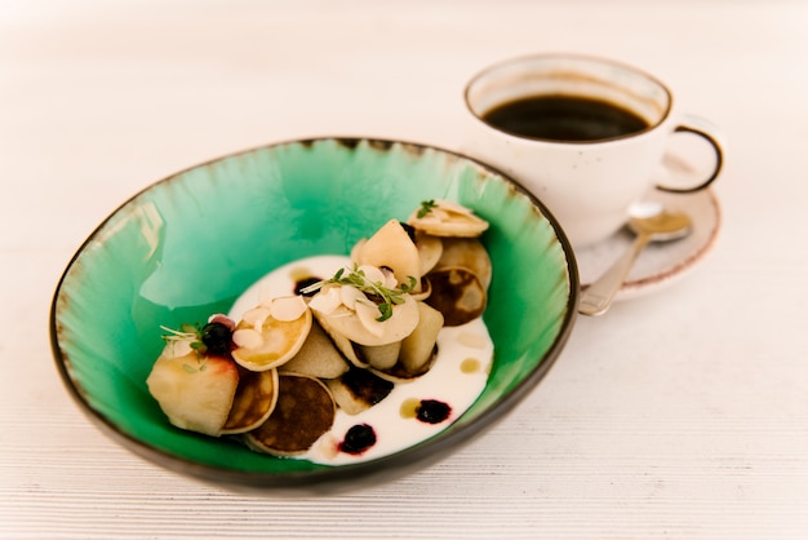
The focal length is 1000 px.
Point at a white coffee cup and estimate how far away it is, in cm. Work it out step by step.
Pixel: (585, 160)
Edge pixels: (466, 103), (717, 176)
Size in the image = √((717 - 466)² + (176 - 103)²) = 261 px
Real size ≈ 11.5 cm
Depth = focal length · real size / size in the image = 1000 · 11.5 / 261 = 44.1 cm
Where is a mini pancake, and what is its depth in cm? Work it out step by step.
Pixel: (294, 417)
Edge pixels: (265, 451), (323, 384)
Size in the image = √((323 - 265)² + (451 - 384)²) = 89 px
Real size ≈ 3.3 cm
Depth = focal length · real size / size in the image = 1000 · 3.3 / 89 = 37.1 cm
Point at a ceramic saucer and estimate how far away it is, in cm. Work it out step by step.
Pixel: (657, 253)
Edge pixels: (581, 286), (720, 213)
Size in the image = √((720 - 581)² + (286 - 213)²) = 157 px
Real size ≈ 7.2 cm
Depth = focal length · real size / size in the image = 1000 · 7.2 / 157 = 45.9 cm
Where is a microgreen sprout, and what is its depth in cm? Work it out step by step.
Pixel: (368, 288)
Edge pixels: (301, 290), (403, 297)
Size in the image = √((403 - 301)² + (297 - 290)²) = 102 px
Real size ≈ 3.9 cm
Depth = focal length · real size / size in the image = 1000 · 3.9 / 102 = 38.2 cm
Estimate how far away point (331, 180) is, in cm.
46.0
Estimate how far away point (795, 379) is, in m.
0.41
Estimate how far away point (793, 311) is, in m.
0.45
